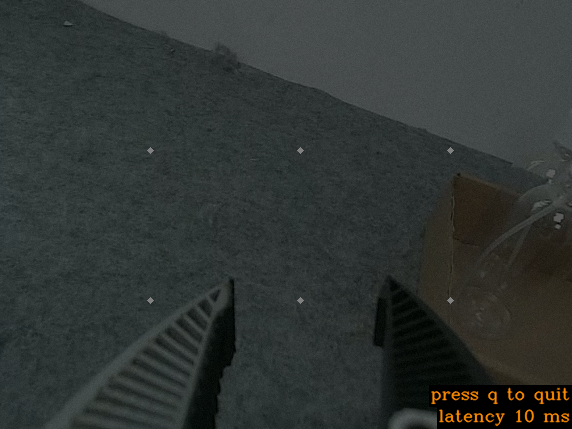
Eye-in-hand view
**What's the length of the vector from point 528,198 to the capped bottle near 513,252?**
My estimate is 3.0 cm.

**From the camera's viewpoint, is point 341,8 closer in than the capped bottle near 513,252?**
no

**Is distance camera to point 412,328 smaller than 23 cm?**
yes

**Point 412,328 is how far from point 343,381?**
The distance is about 14.2 cm.

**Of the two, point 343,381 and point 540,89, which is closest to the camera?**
That would be point 343,381.

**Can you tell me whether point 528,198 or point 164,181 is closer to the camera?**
Point 528,198, it seems.

